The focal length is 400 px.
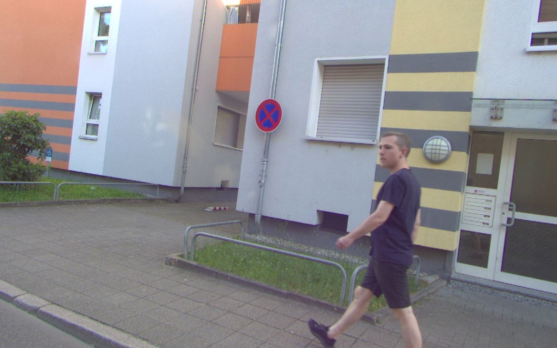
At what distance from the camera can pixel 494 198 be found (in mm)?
5910

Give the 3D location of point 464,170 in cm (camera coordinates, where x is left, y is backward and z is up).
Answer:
(-265, -572, 5)

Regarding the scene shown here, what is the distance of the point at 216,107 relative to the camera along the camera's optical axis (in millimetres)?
13379

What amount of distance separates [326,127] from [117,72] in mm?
8748

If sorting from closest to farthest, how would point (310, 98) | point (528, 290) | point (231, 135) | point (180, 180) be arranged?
point (528, 290) < point (310, 98) < point (180, 180) < point (231, 135)

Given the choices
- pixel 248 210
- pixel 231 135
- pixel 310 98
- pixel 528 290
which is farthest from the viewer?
pixel 231 135

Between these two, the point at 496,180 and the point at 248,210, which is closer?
the point at 496,180

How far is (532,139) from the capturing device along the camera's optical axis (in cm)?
572

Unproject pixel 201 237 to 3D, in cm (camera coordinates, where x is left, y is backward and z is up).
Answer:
(145, -743, -115)

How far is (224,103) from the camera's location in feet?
45.4

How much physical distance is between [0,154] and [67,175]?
4.90m

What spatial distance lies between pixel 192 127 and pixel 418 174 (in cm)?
1030

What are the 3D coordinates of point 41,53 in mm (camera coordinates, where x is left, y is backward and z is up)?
(8675, -14440, 4246)

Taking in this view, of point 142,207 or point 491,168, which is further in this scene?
point 142,207

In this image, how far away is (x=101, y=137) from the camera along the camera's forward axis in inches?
515

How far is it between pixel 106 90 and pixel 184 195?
4289 mm

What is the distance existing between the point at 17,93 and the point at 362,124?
1413cm

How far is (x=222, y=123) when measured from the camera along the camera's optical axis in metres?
14.4

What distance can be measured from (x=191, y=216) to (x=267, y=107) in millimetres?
3981

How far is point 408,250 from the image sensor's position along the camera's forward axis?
9.19ft

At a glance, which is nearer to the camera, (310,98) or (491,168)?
(491,168)

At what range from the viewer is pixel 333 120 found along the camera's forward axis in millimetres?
7075

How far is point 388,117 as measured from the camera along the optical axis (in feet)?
20.7
